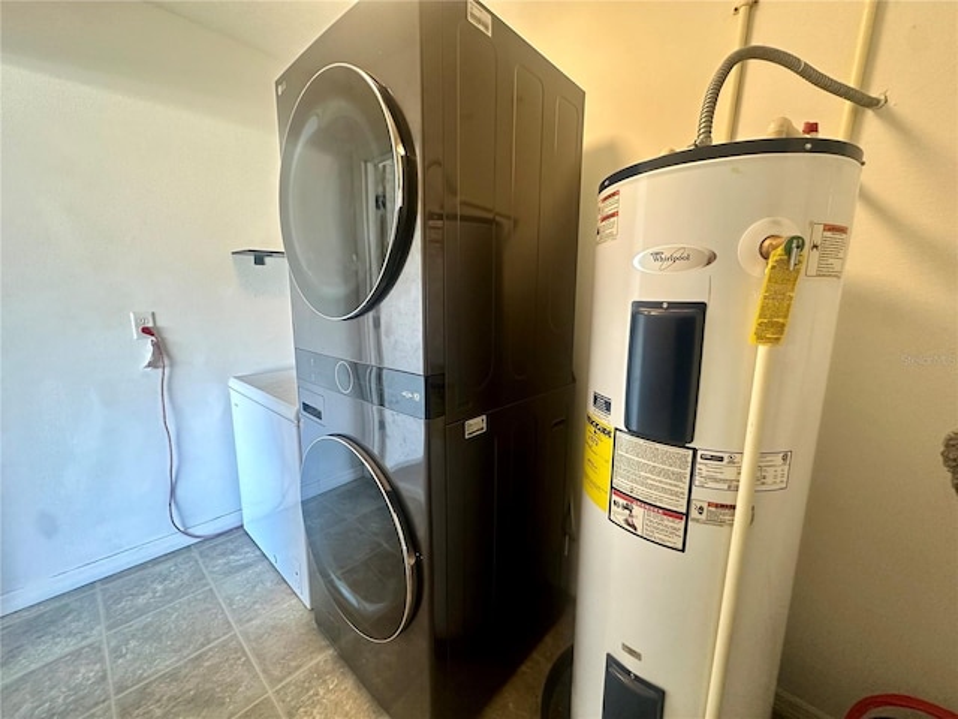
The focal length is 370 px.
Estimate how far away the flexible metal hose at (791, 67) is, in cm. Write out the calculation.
Edges: (694, 140), (886, 99)
Actual size ≈ 37.9 cm
Apparent size = sqrt((886 - 694)^2 + (140 - 99)^2) = 196 px
Depth = focal length * actual size / apparent size = 370 * 37.9 / 196 = 71.5 cm
